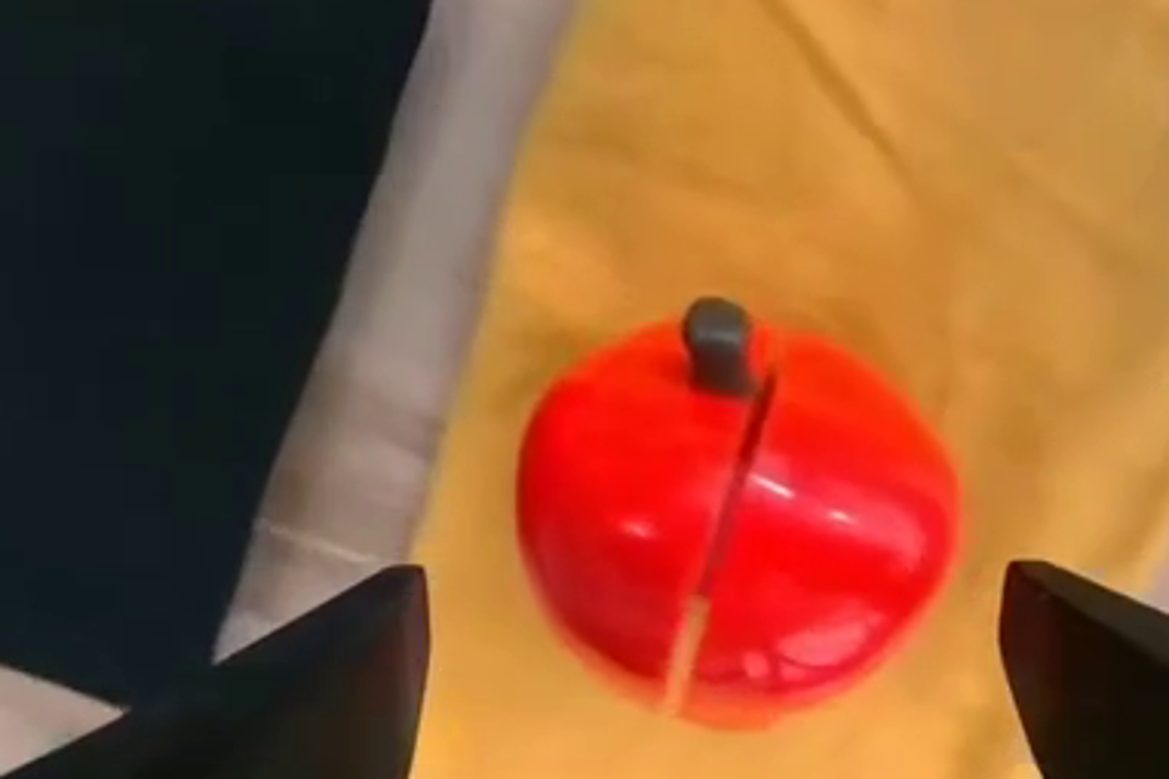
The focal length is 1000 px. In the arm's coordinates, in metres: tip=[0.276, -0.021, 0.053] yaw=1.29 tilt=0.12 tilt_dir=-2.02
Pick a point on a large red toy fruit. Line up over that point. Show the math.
Large red toy fruit: pixel (740, 504)
Spot straight below the gripper: (730, 560)
Gap right in the image ≈ 0.001 m
Gap up in the image ≈ 0.008 m
Image right, in the arm's axes = (cos(yaw), sin(yaw)) = (cos(1.29), sin(1.29)) = (0.277, 0.961)
Image up, in the arm's axes = (-sin(yaw), cos(yaw)) = (-0.961, 0.277)
Move = gap right · image right + gap up · image up = 0.001 · (0.277, 0.961) + 0.008 · (-0.961, 0.277) = (-0.007, 0.003) m
Goal = tip + move = (0.276, -0.021) + (-0.007, 0.003) = (0.269, -0.018) m
Length of the move = √((-0.007)² + 0.003²) = 0.008 m
Lined up already (within 0.02 m)? 0.008 < 0.02, so yes
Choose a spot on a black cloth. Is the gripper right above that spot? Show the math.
Black cloth: pixel (16, 96)
Spot straight below the gripper: (730, 560)
Gap right in the image ≈ -0.104 m
Gap up in the image ≈ 0.052 m
Image right, in the arm's axes = (cos(yaw), sin(yaw)) = (cos(1.29), sin(1.29)) = (0.277, 0.961)
Image up, in the arm's axes = (-sin(yaw), cos(yaw)) = (-0.961, 0.277)
Move = gap right · image right + gap up · image up = -0.104 · (0.277, 0.961) + 0.052 · (-0.961, 0.277) = (-0.079, -0.086) m
Goal = tip + move = (0.276, -0.021) + (-0.079, -0.086) = (0.197, -0.107) m
Length of the move = √((-0.079)² + (-0.086)²) = 0.117 m
Lined up (within 0.02 m)? 0.117 ≥ 0.02, so no
